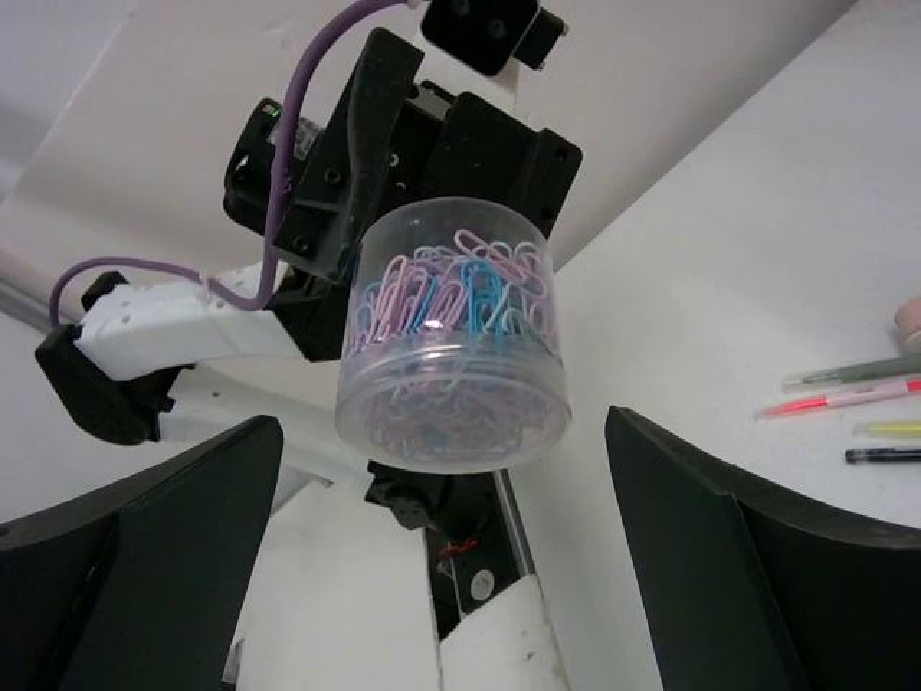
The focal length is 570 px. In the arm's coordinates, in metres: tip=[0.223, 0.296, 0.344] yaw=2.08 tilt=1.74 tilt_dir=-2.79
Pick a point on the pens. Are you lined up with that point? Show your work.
Pens: at (849, 396)
Spot straight below the gripper: (443, 423)
Offset right in the picture ≈ 0.100 m
Offset up in the picture ≈ 0.188 m
Picture right, in the arm's axes = (cos(yaw), sin(yaw)) = (cos(2.08), sin(2.08)) = (-0.487, 0.873)
Picture up, in the arm's axes = (-sin(yaw), cos(yaw)) = (-0.873, -0.487)
Move = offset right · picture right + offset up · picture up = 0.100 · (-0.487, 0.873) + 0.188 · (-0.873, -0.487) = (-0.213, -0.004) m
New position = tip + move = (0.223, 0.296) + (-0.213, -0.004) = (0.010, 0.292) m
Length of the move = √((-0.213)² + (-0.004)²) = 0.213 m
Lined up (within 0.02 m)? 0.213 ≥ 0.02, so no
